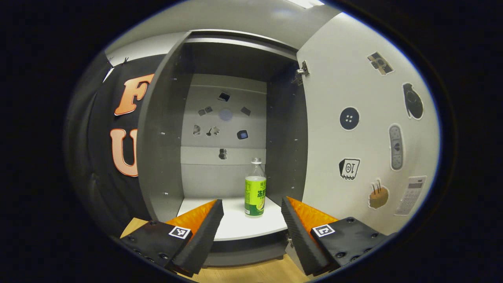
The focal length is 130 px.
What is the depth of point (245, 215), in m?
0.34
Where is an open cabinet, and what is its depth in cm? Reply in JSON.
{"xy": [165, 129], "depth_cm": 26.9}
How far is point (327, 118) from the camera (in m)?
0.24
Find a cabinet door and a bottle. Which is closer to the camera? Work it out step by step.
Cabinet door: pixel (353, 129), depth: about 17.5 cm
Bottle: pixel (255, 189), depth: about 32.8 cm
Comparison: 17.5 < 32.8
Closer to the camera: cabinet door
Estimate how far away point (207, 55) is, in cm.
32.2
